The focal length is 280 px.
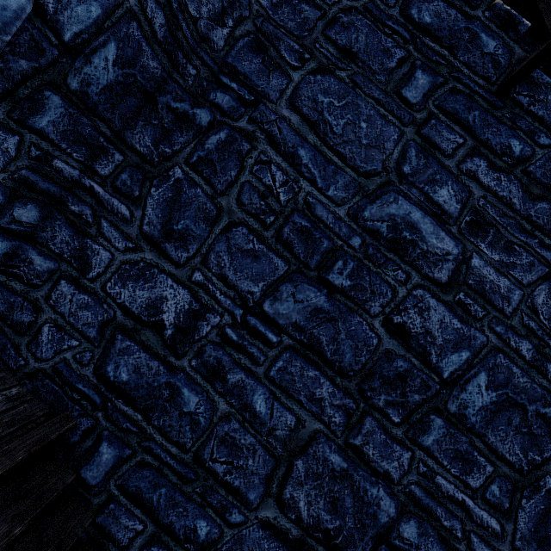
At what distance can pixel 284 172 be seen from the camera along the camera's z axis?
2.78m

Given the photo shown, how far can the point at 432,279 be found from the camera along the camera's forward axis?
2719mm

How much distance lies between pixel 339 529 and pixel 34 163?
4307 mm

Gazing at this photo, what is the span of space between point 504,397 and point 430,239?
1.68m

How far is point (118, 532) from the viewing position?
2633 mm

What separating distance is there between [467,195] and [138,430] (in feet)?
13.1

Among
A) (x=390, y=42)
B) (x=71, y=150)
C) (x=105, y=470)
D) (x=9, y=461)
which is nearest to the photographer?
(x=9, y=461)

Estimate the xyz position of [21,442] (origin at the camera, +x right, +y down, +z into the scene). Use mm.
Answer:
(-1930, 1270, 2090)

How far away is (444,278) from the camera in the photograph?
2.72 m

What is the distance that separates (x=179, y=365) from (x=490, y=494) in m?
3.22

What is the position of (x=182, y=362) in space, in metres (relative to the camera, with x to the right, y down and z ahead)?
(-0.92, 0.86, 2.70)

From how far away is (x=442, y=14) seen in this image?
284 cm

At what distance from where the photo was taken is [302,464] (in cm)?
265

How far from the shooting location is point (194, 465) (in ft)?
8.71

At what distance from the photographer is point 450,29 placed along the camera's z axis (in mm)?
2830

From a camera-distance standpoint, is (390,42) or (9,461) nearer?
(9,461)

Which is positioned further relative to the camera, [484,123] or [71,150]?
[484,123]

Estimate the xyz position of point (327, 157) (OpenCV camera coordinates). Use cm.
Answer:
(53, -119, 278)

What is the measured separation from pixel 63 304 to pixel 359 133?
3.42 m

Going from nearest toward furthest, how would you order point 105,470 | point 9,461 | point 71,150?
point 9,461 < point 71,150 < point 105,470

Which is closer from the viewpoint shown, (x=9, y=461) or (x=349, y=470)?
(x=9, y=461)

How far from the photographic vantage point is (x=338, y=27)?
2838 millimetres

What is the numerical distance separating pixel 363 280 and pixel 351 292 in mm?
169
